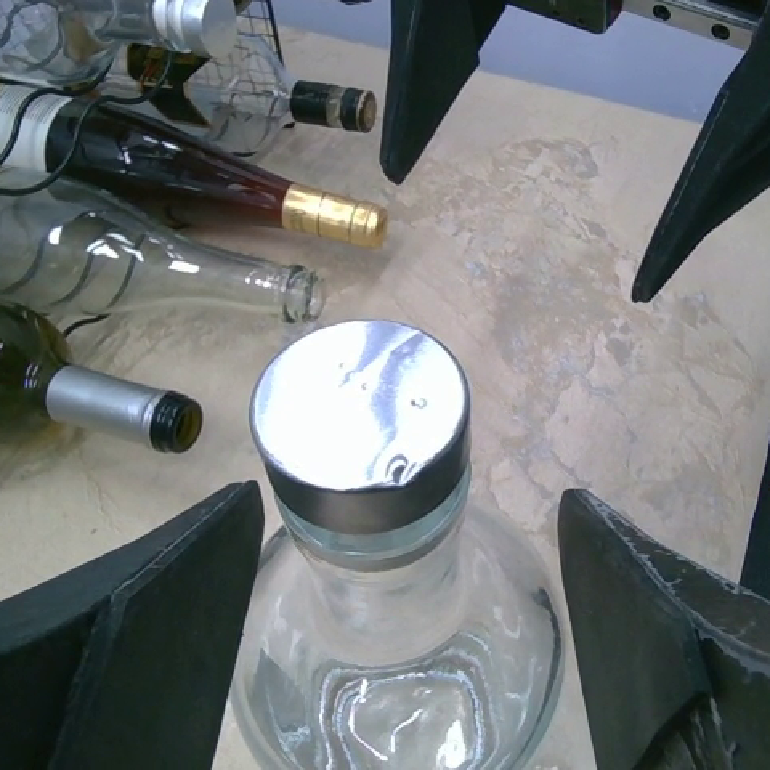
**A time-of-flight sensor at the camera times light round trips. Which gives the longer round trip: the silver cap seen at (361, 392) or the wine bottle seen at (138, 159)?**
the wine bottle

**Assuming identical actual sizes, which would cover more pixels: the wine bottle seen at (138, 159) or the silver cap seen at (361, 392)?**
the silver cap

**If the gripper needs to reach the wine bottle seen at (138, 159), does it go left or right from the camera's viewpoint?**
left

**Which side of the image, left or right, is farther from the wine bottle seen at (138, 159)?**
right

